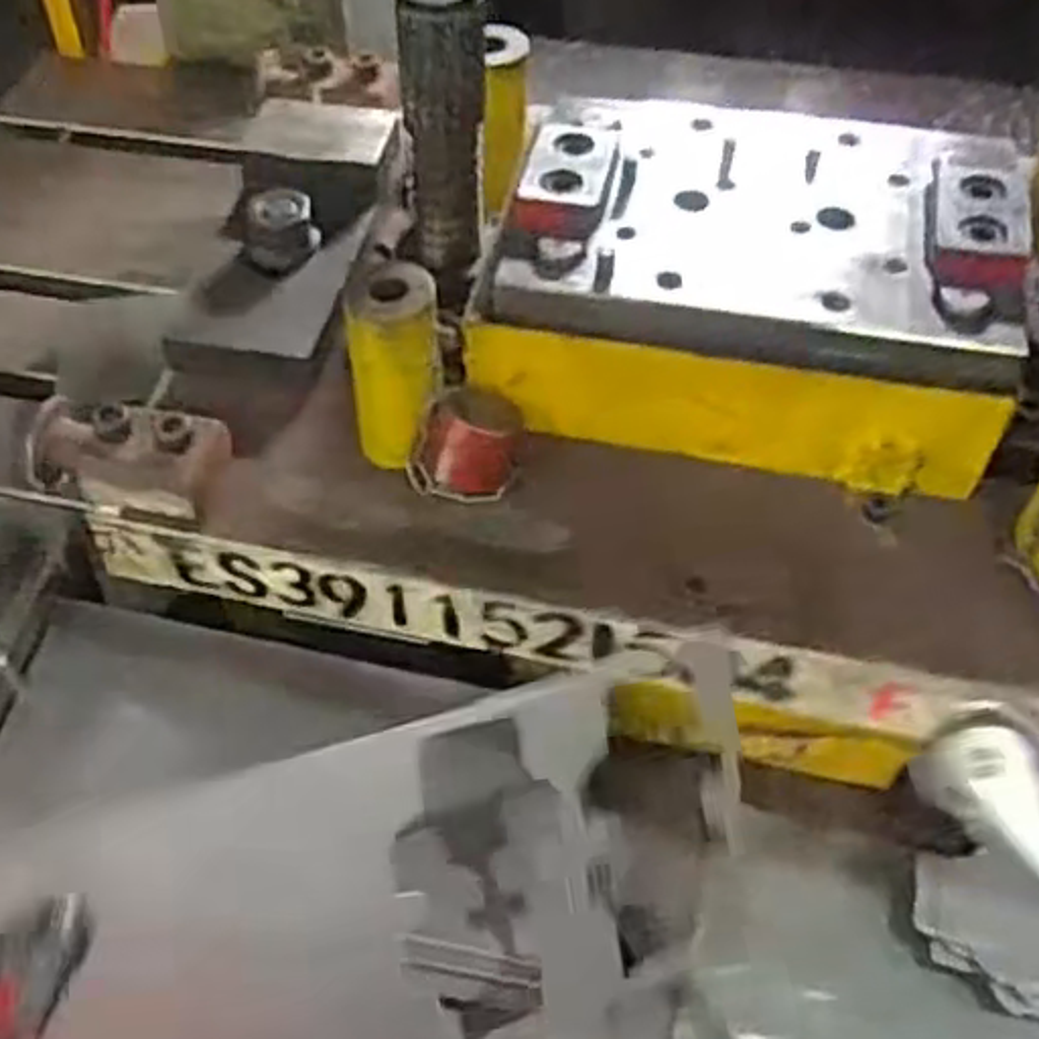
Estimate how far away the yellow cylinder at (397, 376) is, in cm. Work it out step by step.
Edge pixels: (386, 259), (401, 470)
True size ≈ 9.6 cm
Size in pixels = √((401 - 386)² + (470 - 259)²) = 212 px
Focal length ≈ 1200 px
Distance from the camera = focal length · true size / size in pixels = 1200 · 9.6 / 212 = 54.3 cm
